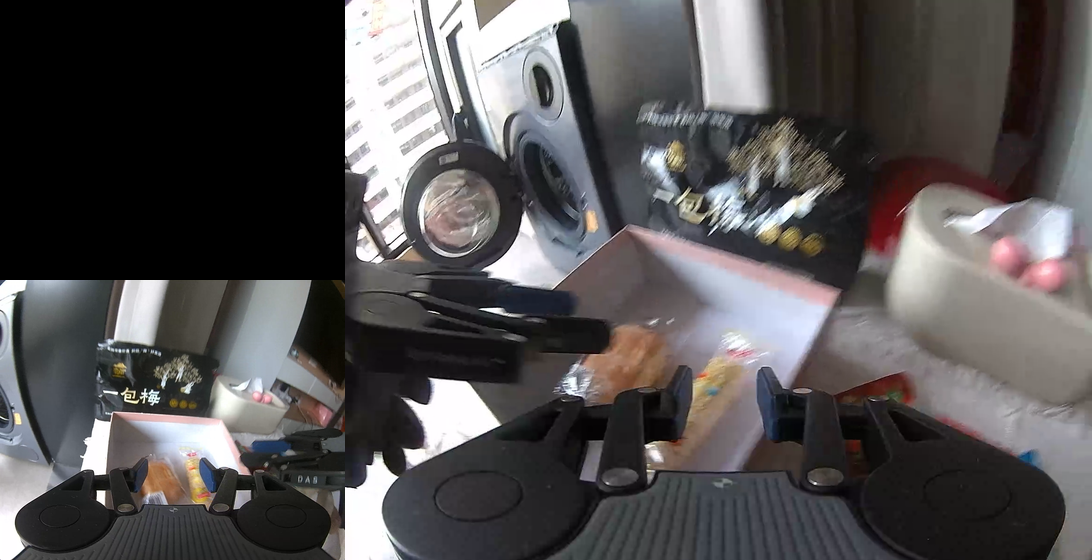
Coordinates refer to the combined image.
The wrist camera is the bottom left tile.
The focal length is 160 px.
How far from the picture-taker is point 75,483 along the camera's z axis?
7.6cm

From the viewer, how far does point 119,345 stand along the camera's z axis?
0.797ft

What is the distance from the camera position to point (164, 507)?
6.1 cm

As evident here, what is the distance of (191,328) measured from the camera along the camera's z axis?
2.119 ft

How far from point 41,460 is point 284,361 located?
1663 mm

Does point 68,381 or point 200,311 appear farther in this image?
point 200,311

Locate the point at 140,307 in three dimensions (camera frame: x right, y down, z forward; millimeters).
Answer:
(-70, -243, 272)

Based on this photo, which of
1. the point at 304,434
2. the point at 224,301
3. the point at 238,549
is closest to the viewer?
the point at 238,549

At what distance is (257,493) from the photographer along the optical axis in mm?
65

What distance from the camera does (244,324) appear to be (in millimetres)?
749

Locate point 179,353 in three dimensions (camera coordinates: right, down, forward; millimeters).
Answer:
(11, -124, 274)

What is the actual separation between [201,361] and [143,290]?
0.197 meters

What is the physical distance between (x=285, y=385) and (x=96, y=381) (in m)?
1.840

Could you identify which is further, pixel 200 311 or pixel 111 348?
pixel 200 311

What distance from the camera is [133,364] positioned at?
0.269 meters

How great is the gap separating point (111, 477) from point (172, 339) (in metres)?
0.694

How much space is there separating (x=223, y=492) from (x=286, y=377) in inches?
52.73

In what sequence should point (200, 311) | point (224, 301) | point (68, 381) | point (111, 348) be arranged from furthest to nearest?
point (224, 301)
point (200, 311)
point (68, 381)
point (111, 348)

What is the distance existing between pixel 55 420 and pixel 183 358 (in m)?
0.539

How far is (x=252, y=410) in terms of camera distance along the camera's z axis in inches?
13.56

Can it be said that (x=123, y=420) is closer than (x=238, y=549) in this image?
No

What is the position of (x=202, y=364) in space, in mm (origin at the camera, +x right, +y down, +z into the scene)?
(59, -114, 298)

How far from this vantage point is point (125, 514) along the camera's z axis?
0.188ft
